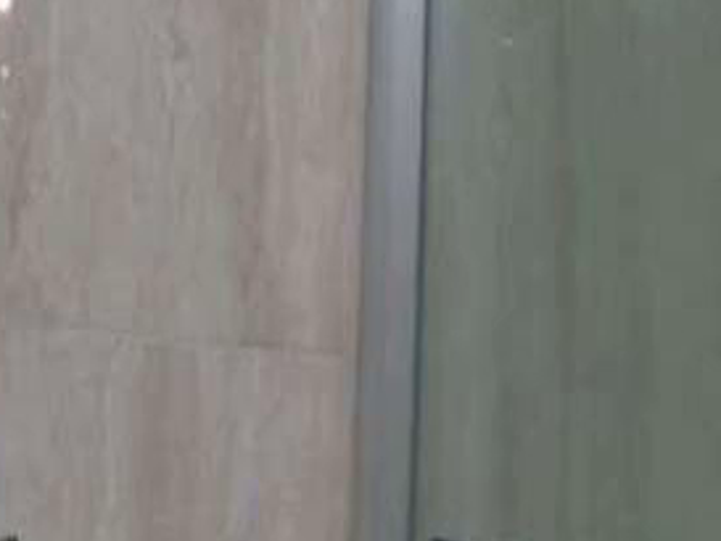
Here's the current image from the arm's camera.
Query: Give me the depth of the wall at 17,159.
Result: It's about 0.534 m away.
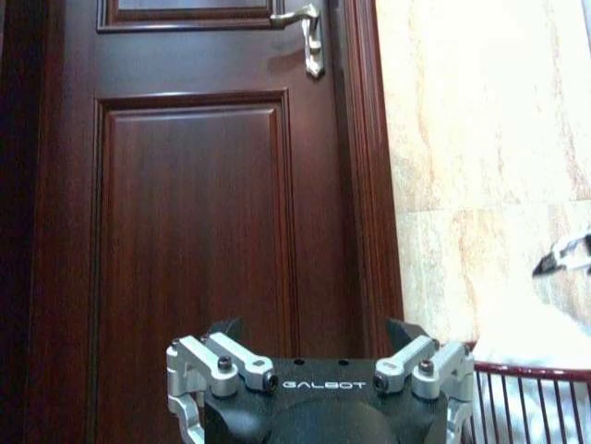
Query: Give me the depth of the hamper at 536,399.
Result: It's about 0.378 m away.
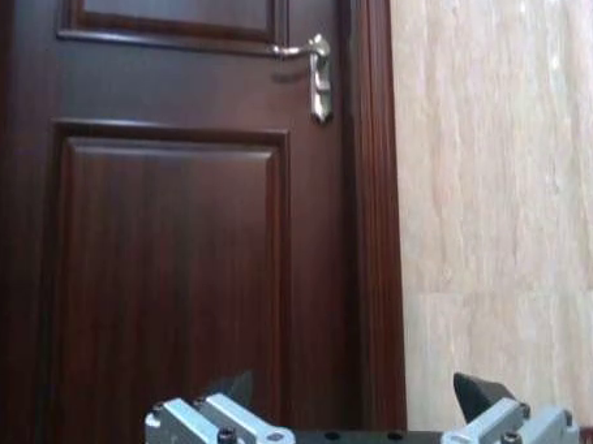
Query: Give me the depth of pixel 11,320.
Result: It's about 0.747 m away.
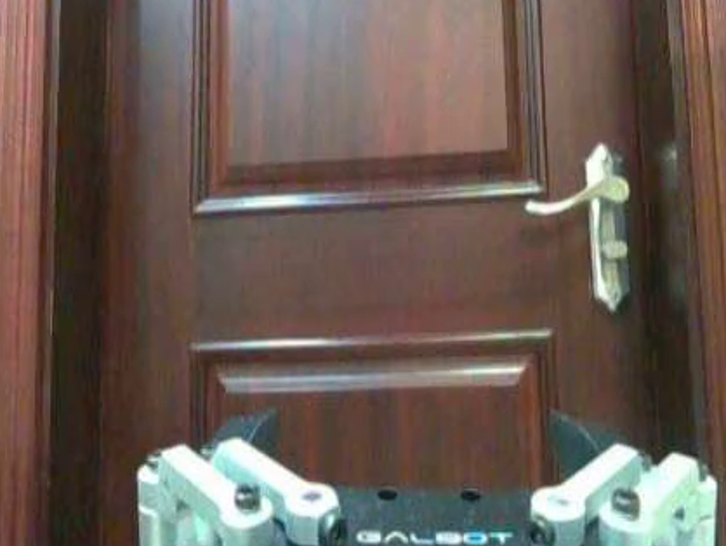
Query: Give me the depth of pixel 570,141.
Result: It's about 0.654 m away.
